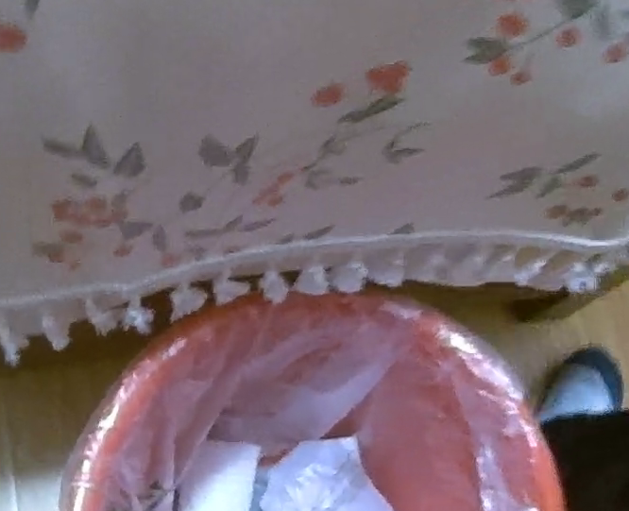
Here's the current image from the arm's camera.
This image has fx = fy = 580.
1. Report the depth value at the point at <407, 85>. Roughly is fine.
approximately 7 inches
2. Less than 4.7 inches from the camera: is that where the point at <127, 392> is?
no
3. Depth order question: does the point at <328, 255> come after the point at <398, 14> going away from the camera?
yes
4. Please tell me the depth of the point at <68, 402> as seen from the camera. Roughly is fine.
approximately 21 inches
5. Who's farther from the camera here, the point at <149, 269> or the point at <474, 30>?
the point at <149, 269>
